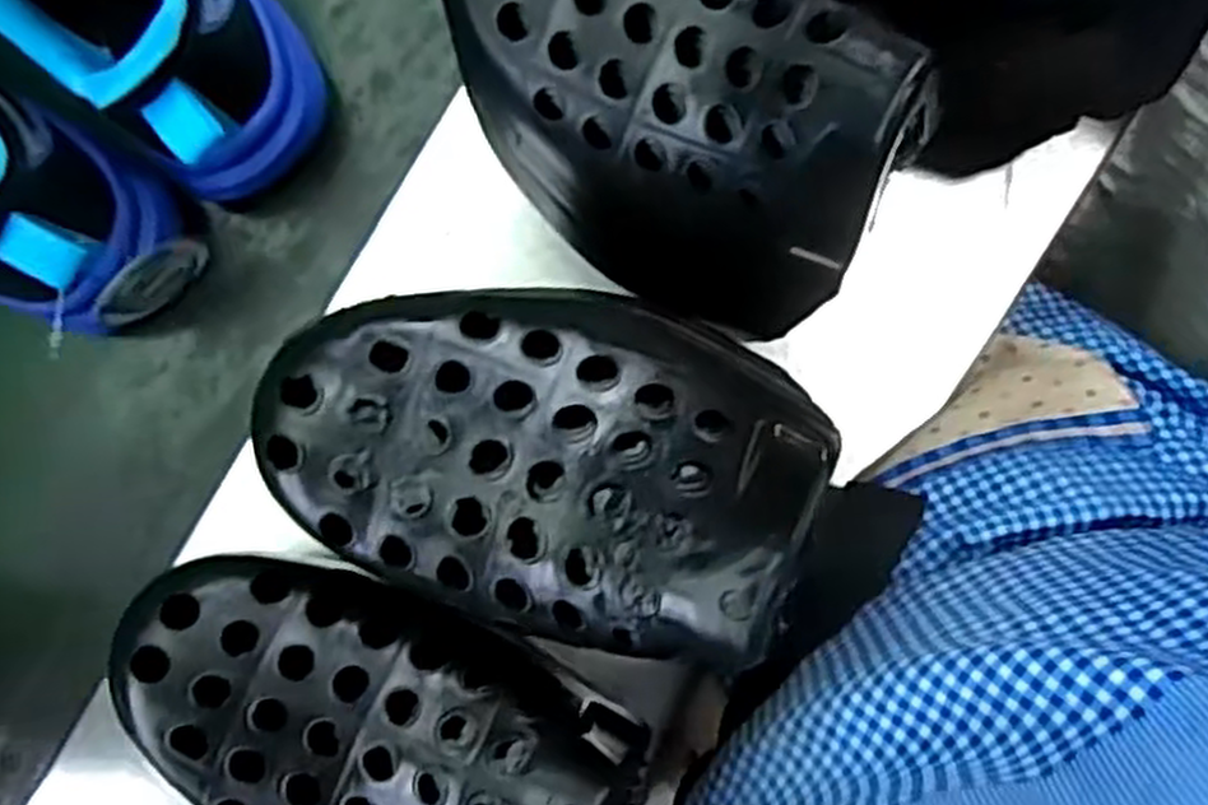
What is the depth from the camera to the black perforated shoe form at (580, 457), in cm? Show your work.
Edge pixels: (271, 361), (798, 564)
Real span across the view ≈ 13.9 cm
Span in the image = √((798 − 271)² + (564 − 361)²) = 565 px
Focal length ≈ 1010 px
Depth = focal length × real span ÷ span in the image = 1010 × 13.9 ÷ 565 = 24.8 cm
